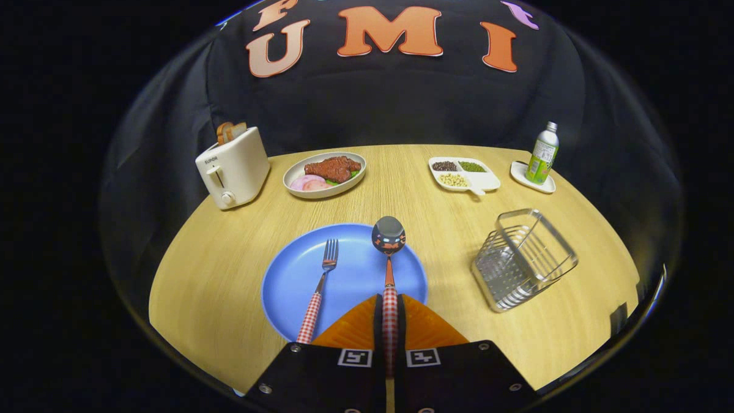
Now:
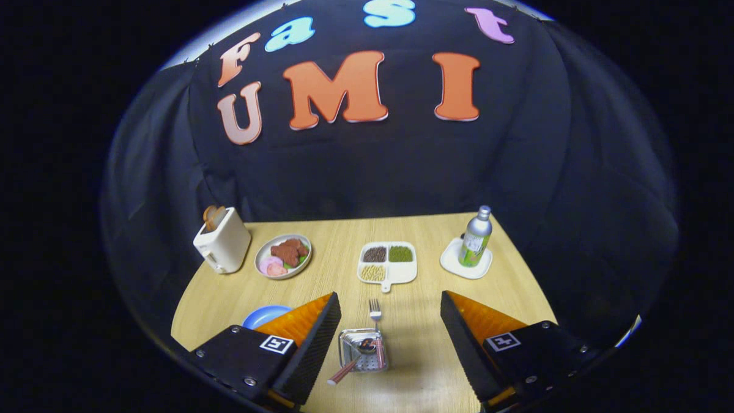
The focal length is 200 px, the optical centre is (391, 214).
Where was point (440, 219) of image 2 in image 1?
[488, 149]
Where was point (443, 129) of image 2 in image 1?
[488, 74]
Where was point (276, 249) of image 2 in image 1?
[313, 167]
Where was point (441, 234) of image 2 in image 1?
[497, 159]
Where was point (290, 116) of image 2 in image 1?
[340, 45]
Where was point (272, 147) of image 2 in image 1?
[308, 75]
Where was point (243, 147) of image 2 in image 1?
[269, 79]
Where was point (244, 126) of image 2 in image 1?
[277, 58]
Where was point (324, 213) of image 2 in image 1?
[358, 146]
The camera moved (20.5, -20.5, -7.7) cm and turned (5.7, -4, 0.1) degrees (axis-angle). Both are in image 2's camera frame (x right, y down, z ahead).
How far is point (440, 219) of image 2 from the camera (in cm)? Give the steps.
In image 1: (488, 149)
Lens distortion: too large to triangulate
Depth by eye: about 66.5 cm
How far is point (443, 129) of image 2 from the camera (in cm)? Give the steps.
In image 1: (488, 74)
Lens distortion: too large to triangulate
Depth by eye: about 55.6 cm
